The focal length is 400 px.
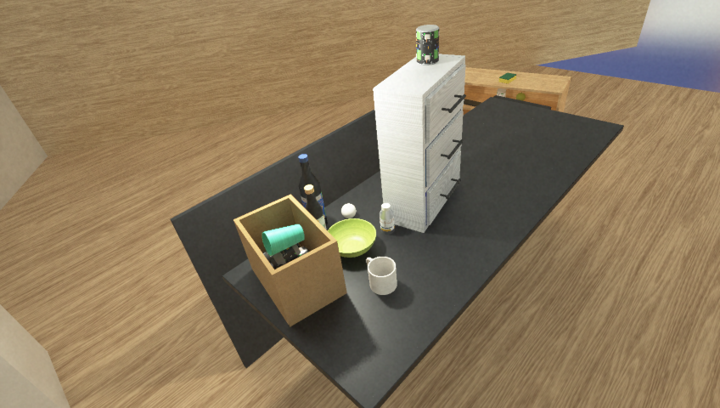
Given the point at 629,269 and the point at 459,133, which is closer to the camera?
the point at 459,133

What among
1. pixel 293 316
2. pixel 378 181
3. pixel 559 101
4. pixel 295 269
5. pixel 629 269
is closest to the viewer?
pixel 295 269

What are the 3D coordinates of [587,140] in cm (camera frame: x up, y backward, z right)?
(28.8, -180.2, 103.5)

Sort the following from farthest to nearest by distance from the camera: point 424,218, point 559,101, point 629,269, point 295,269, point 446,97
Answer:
point 559,101 > point 629,269 > point 424,218 > point 446,97 > point 295,269

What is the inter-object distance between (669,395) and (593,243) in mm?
963

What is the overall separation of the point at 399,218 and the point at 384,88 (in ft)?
1.58

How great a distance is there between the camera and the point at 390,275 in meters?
1.18

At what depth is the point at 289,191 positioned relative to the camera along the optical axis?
5.921 feet

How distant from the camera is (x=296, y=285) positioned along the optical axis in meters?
1.09

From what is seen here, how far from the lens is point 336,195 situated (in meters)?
2.05

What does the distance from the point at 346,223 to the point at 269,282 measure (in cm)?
40.3

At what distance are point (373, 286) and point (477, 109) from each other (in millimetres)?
1383

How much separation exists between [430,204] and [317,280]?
48.2cm

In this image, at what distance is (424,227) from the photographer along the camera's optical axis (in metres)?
1.42

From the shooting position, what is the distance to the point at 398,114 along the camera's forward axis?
3.904 feet

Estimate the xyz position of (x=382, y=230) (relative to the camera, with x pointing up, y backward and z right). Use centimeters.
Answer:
(-9.7, -143.5, 8.2)

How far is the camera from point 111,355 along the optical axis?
218.3 centimetres

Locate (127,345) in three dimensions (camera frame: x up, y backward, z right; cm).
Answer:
(-79.6, -222.6, -130.7)

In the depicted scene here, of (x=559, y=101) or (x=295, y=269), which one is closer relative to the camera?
(x=295, y=269)

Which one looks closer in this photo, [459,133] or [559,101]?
[459,133]

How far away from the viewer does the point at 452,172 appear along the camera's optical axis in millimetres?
1507

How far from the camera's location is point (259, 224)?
128.2 cm

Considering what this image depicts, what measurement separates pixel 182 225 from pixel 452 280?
3.282 ft
